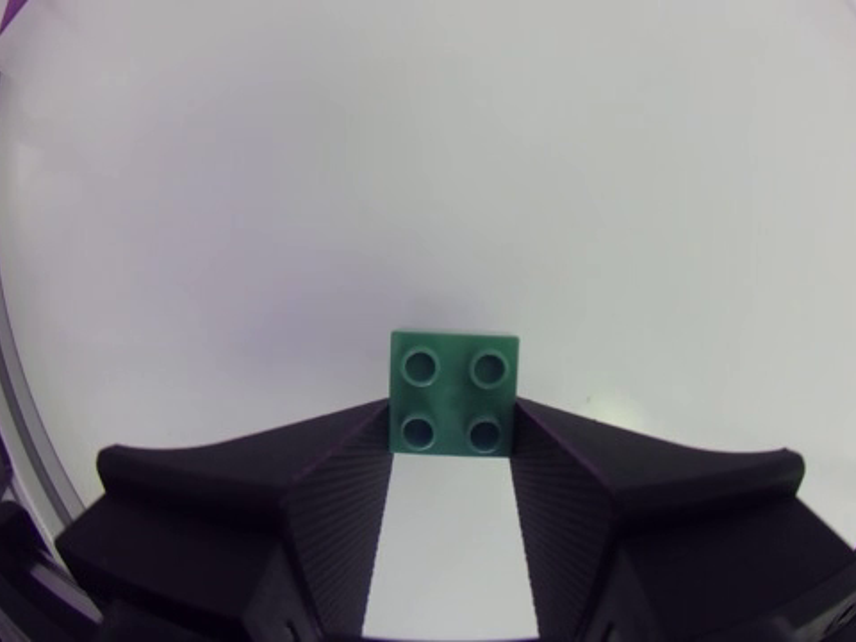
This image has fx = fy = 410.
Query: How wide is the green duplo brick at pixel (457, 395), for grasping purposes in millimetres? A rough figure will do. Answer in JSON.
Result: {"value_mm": 32}
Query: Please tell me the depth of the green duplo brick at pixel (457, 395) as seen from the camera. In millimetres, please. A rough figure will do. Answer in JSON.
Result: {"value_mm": 99}
